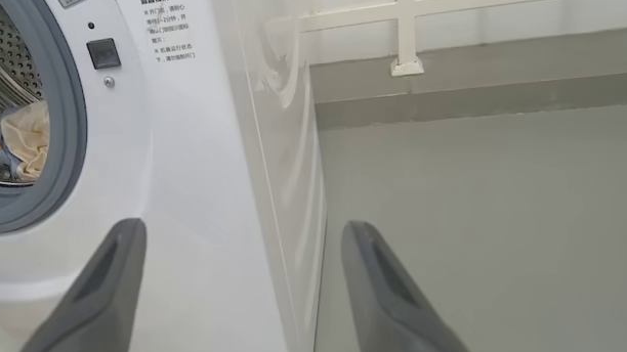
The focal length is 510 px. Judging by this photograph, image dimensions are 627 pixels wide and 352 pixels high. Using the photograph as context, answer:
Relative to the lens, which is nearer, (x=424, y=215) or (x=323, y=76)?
(x=424, y=215)

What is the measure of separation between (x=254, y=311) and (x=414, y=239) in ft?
1.307

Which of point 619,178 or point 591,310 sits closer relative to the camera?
point 591,310

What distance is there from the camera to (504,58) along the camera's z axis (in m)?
1.103

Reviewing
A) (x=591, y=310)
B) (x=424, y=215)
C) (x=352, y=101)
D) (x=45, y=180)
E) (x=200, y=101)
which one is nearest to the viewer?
(x=200, y=101)

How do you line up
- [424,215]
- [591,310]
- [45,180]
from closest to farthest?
[45,180] → [591,310] → [424,215]

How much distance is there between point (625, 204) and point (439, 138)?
31.8 cm

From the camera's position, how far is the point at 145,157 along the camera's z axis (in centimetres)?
38.3

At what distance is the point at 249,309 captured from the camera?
44.3 cm

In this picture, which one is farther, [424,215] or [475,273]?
[424,215]

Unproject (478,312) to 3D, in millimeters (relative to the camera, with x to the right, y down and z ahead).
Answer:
(199, 169, 666)

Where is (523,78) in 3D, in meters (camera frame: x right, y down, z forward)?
(0.395, -0.189, 1.028)

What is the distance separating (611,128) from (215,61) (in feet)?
2.903

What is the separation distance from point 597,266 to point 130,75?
64.0 centimetres

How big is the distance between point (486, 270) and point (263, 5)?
48.4cm

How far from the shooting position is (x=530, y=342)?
0.622m

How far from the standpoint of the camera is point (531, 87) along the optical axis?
1021 mm

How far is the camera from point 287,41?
0.542m

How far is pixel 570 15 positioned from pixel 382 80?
1.353 ft

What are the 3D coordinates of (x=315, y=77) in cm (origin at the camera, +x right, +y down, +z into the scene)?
(-0.1, -21.8, 111.4)

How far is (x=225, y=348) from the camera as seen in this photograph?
0.475m

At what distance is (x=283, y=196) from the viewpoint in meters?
0.476

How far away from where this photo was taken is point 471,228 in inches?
31.43
